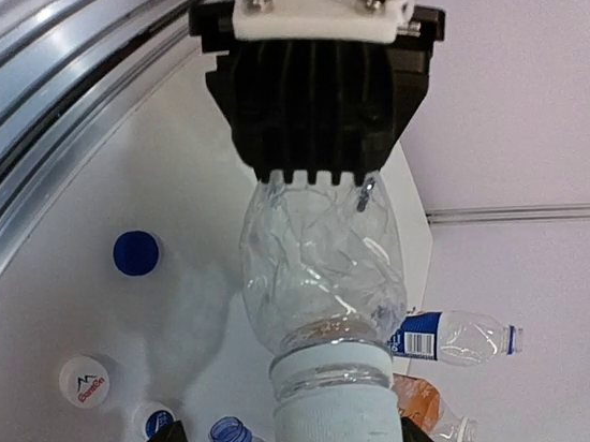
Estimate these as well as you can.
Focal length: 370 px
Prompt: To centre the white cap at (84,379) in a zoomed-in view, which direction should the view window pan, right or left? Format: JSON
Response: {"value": "left"}

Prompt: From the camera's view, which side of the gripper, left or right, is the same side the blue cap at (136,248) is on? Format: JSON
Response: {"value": "left"}

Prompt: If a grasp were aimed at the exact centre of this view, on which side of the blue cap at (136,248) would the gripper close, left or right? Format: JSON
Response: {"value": "right"}

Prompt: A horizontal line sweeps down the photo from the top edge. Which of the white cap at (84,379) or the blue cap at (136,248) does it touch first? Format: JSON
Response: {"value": "the blue cap"}

